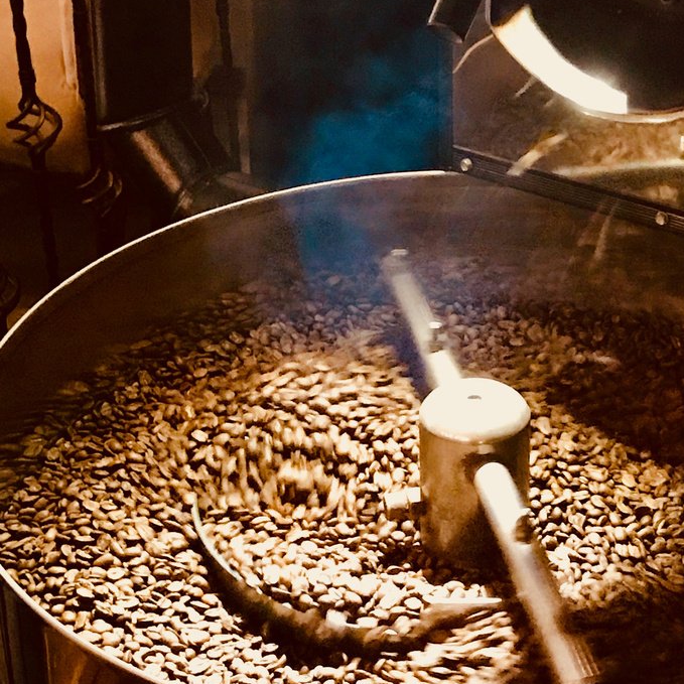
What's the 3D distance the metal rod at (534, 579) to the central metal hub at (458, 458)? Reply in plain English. About 0.11 m apart.
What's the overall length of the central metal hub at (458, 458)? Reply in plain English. I'd say 0.14 m.
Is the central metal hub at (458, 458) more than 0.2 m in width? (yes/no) no
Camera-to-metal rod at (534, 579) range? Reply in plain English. Roughly 1.51 m.
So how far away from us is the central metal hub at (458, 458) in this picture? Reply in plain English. Close to 1.56 m.
